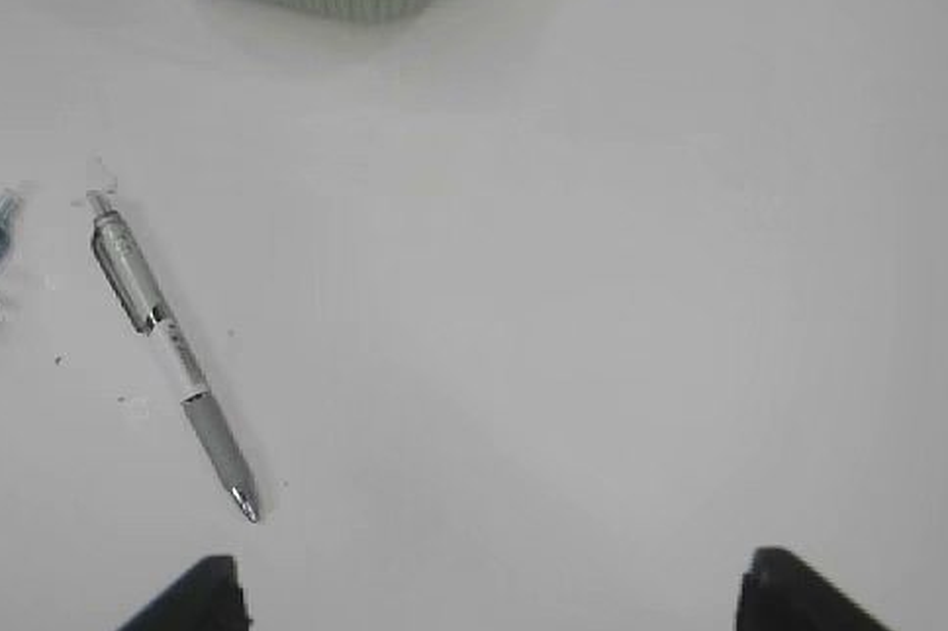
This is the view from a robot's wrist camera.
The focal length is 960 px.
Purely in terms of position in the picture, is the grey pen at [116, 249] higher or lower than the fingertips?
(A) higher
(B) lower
A
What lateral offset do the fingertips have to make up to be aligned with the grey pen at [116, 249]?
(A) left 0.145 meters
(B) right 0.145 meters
A
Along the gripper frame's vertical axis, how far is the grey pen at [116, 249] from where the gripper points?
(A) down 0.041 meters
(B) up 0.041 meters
A
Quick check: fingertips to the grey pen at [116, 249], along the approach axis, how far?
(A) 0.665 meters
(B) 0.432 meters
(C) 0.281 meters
C
